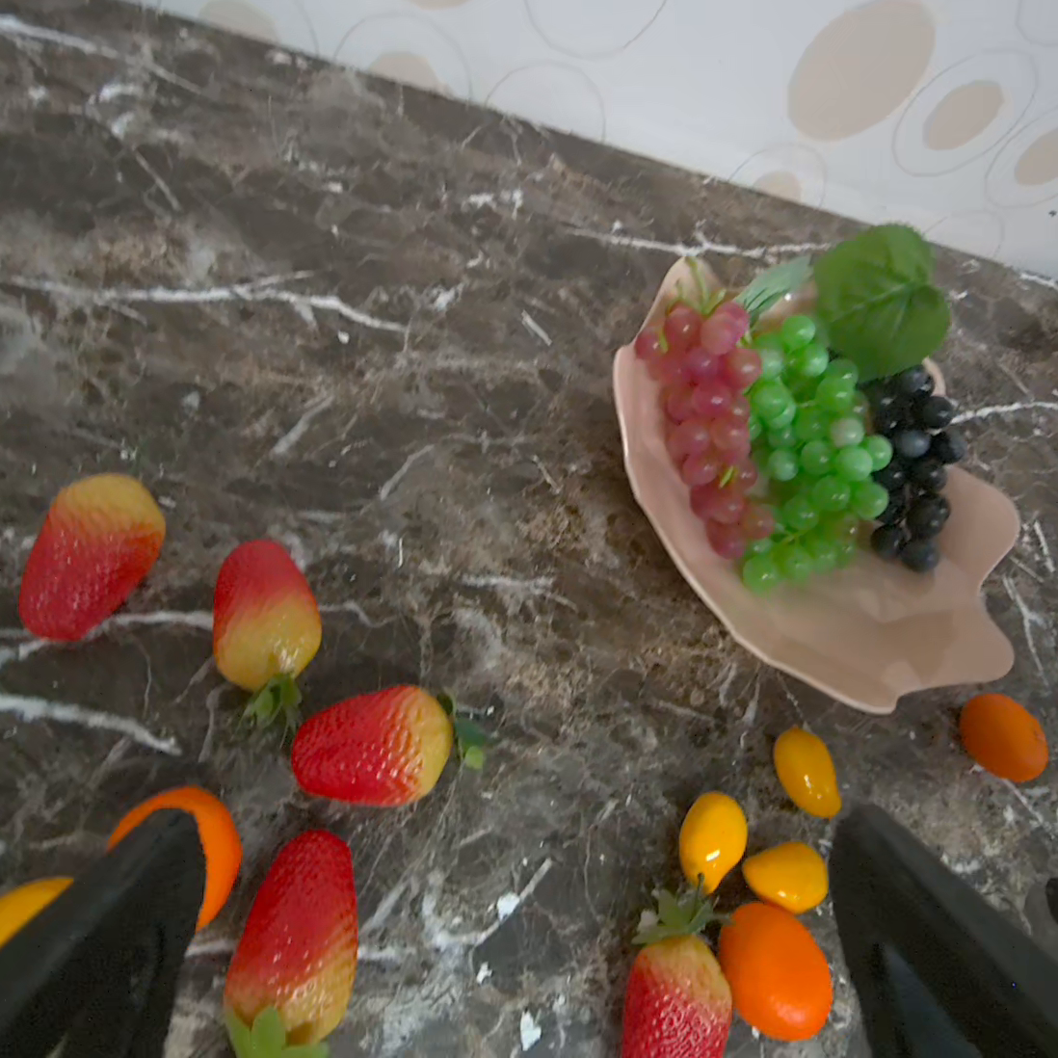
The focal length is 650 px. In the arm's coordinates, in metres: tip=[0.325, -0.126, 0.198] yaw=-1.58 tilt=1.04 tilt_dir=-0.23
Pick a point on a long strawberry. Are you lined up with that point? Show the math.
Long strawberry: at (297, 925)
Where the gripper would land, going straight down: (347, 875)
Gap right in the image ~ -0.015 m
Gap up in the image ~ -0.013 m
Image right, in the arm's axes = (cos(yaw), sin(yaw)) = (cos(-1.58), sin(-1.58)) = (-0.009, -1.000)
Image up, in the arm's axes = (-sin(yaw), cos(yaw)) = (1.000, -0.009)
Move = gap right * image right + gap up * image up = -0.015 * (-0.009, -1.000) + (-0.013) * (1.000, -0.009) = (-0.013, 0.015) m
Target = tip + move = (0.325, -0.126) + (-0.013, 0.015) = (0.312, -0.111) m
Length of the move = sqrt((-0.013)**2 + 0.015**2) = 0.01985 m
Lined up (within 0.02 m)? 0.01985 < 0.02, so yes
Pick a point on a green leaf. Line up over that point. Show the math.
Green leaf: at (882, 296)
Where the gripper would land, going straight down: (347, 875)
Gap right in the image ~ 0.246 m
Gap up in the image ~ 0.254 m
Image right, in the arm's axes = (cos(yaw), sin(yaw)) = (cos(-1.58), sin(-1.58)) = (-0.009, -1.000)
Image up, in the arm's axes = (-sin(yaw), cos(yaw)) = (1.000, -0.009)
Move = gap right * image right + gap up * image up = 0.246 * (-0.009, -1.000) + 0.254 * (1.000, -0.009) = (0.252, -0.248) m
Target = tip + move = (0.325, -0.126) + (0.252, -0.248) = (0.577, -0.374) m
Length of the move = sqrt(0.252**2 + (-0.248)**2) = 0.354 m
Lined up already (within 0.02 m)? 0.354 >= 0.02, so no
